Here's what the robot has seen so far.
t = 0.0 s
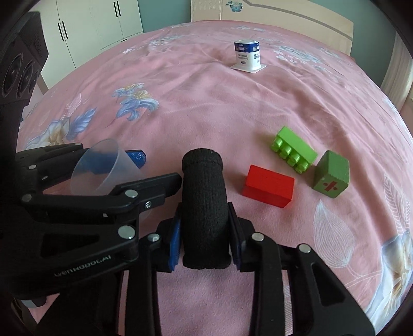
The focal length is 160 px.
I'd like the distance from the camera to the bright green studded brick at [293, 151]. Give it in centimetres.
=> 12.7 centimetres
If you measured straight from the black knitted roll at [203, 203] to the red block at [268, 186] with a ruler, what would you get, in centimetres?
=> 5.1 centimetres
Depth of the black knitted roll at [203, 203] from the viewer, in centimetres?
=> 9.7 centimetres
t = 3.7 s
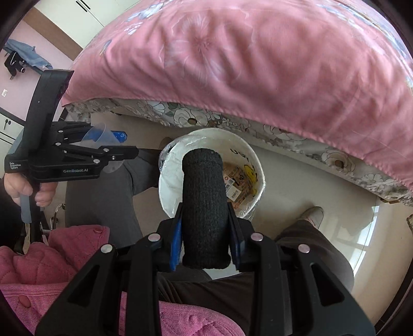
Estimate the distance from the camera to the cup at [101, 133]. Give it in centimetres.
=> 18.7 centimetres
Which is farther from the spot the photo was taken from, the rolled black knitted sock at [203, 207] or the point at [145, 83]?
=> The point at [145, 83]
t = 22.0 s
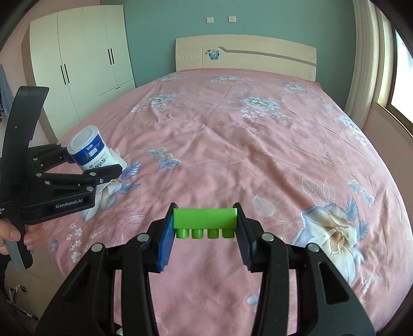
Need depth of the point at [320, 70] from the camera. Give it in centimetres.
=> 124.2 centimetres
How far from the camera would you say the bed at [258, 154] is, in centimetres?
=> 44.0 centimetres
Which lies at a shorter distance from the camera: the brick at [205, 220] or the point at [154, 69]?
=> The brick at [205, 220]
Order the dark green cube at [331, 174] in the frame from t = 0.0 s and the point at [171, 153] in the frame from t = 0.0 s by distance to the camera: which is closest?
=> The dark green cube at [331, 174] in the frame from t = 0.0 s
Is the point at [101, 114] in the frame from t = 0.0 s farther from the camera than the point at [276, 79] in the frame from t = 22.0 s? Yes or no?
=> No
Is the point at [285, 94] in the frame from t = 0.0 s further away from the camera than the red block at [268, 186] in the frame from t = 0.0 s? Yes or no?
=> Yes
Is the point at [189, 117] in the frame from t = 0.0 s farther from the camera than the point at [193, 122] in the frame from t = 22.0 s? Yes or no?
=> No
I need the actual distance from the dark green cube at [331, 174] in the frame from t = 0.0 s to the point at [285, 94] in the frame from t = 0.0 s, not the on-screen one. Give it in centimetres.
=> 16.1 centimetres
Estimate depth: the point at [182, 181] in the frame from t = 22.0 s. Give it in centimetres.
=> 38.5 centimetres
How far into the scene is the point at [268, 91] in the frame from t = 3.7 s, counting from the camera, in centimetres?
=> 18.2 centimetres
